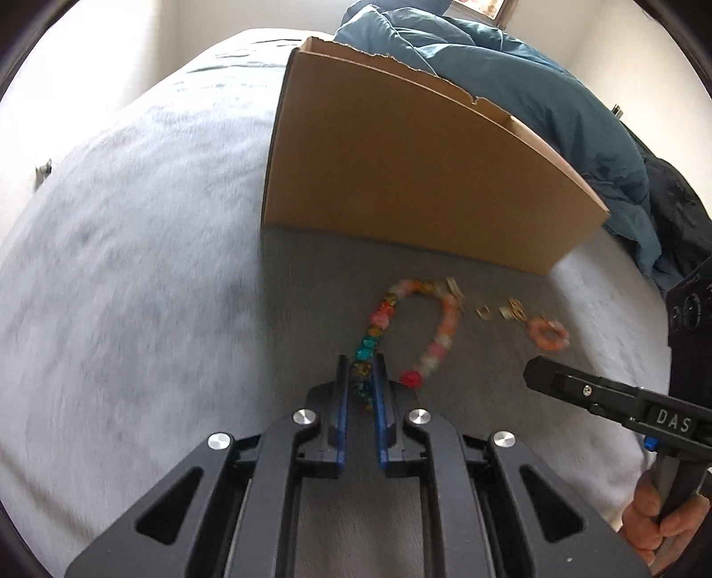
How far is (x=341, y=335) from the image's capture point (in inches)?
5.88

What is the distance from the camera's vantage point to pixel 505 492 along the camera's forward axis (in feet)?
0.153

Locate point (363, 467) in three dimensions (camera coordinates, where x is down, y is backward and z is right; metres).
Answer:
(0.079, -0.113, 0.004)

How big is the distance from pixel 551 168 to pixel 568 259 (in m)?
0.240

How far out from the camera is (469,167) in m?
0.152

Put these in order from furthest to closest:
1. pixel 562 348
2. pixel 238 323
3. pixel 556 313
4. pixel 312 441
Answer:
pixel 556 313 > pixel 562 348 > pixel 238 323 > pixel 312 441

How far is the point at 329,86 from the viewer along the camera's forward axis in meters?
0.104

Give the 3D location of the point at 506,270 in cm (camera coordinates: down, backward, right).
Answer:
(-2.8, -23.9, 14.7)

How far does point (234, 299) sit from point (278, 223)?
6.6 centimetres

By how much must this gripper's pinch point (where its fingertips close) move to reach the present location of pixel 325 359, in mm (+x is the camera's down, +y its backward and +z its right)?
(-4, -9, -16)

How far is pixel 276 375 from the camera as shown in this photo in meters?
0.127

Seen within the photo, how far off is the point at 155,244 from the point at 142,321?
0.057m

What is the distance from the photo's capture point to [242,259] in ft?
0.511

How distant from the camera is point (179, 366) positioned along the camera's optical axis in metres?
0.113

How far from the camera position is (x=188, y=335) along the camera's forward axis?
12.2 cm

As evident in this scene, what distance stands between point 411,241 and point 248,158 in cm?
16.4

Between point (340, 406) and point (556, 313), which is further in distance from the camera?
point (556, 313)

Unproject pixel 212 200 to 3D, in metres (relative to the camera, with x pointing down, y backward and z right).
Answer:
(-0.074, -0.174, -0.106)

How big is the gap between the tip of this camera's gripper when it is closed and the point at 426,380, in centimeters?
4.7

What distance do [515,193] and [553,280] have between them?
161 mm

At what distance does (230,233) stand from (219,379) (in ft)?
0.316

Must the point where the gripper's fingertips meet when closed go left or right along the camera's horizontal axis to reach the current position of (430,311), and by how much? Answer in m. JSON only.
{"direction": "right", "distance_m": 0.051}

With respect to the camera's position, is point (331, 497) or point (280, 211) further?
point (280, 211)

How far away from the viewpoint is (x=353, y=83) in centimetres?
10.4

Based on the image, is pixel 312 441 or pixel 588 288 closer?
pixel 312 441

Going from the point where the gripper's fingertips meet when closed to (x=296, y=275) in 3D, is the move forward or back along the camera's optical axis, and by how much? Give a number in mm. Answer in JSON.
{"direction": "forward", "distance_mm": 31}

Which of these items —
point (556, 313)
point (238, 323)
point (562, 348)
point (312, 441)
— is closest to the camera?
point (312, 441)
